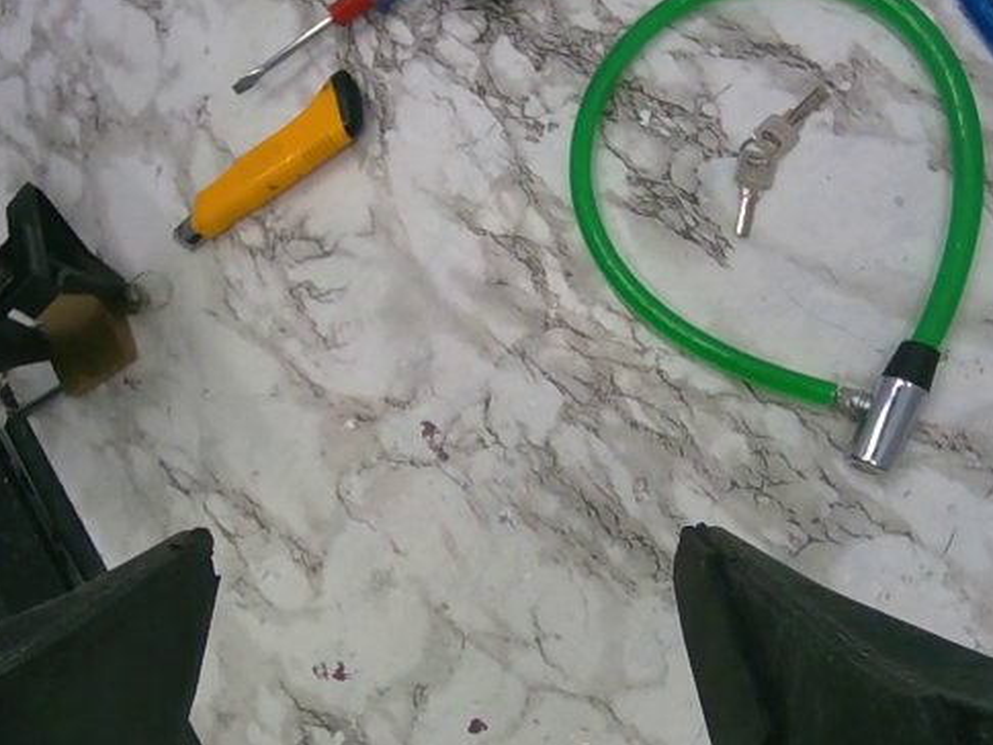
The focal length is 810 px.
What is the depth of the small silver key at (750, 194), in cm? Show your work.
Real size: about 4.9 cm
Opposite edges: (742, 237), (761, 142)
Apparent size = sqrt((761 - 742)^2 + (237 - 142)^2) = 97 px
Distance from the camera = focal length * real size / apparent size = 810 * 4.9 / 97 = 40.9 cm
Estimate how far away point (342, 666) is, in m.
0.423
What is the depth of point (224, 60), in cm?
50.4
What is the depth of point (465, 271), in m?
0.433
